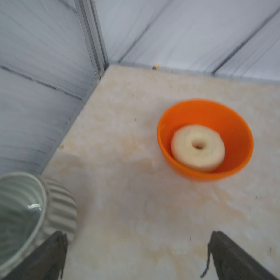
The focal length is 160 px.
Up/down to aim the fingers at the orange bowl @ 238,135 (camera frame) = up
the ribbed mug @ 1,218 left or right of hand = left
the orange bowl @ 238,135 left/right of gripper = right
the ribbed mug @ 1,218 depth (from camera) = 170 mm
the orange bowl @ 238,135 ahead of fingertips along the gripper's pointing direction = 118 mm
